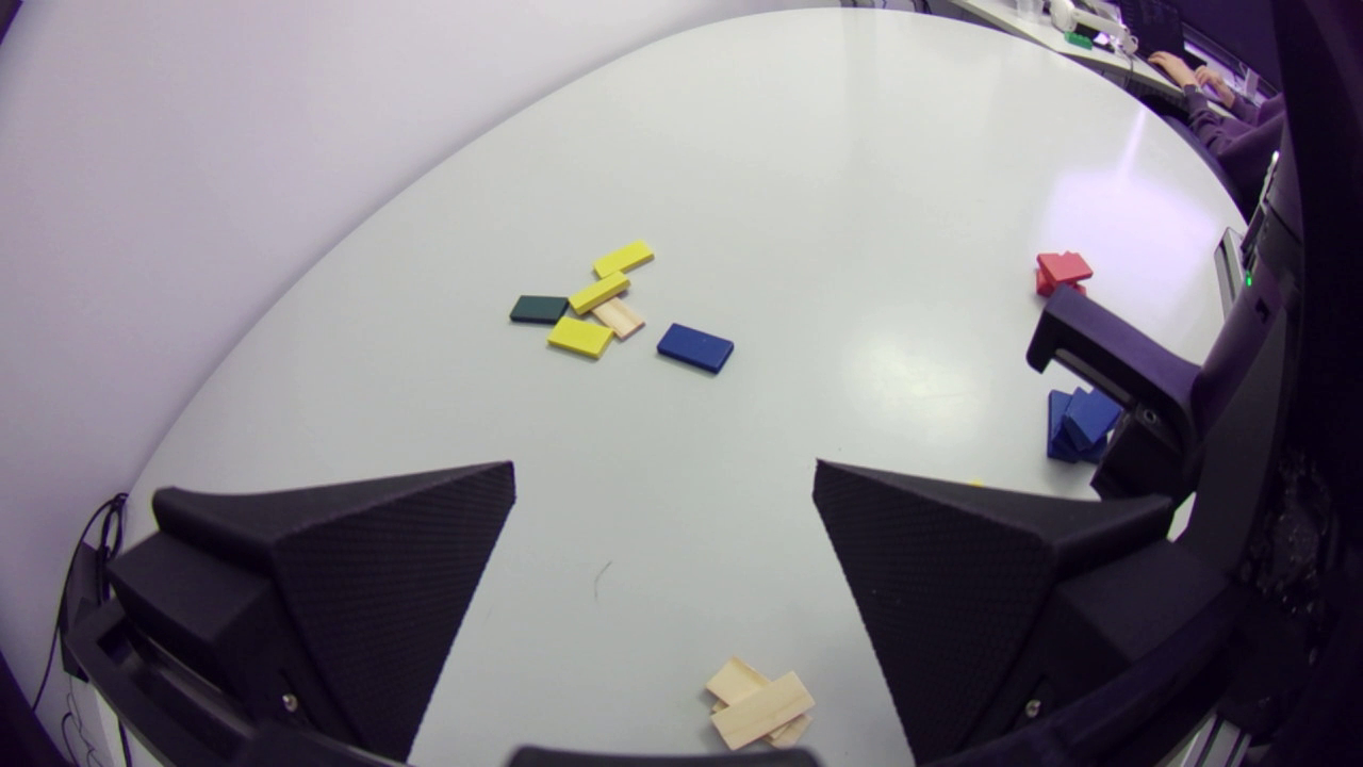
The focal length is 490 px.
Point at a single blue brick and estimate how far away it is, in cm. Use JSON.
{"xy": [693, 348], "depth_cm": 28.3}
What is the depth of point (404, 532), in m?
0.07
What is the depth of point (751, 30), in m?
0.68
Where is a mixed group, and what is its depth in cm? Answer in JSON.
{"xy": [590, 305], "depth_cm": 32.1}
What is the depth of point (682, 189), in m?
0.40
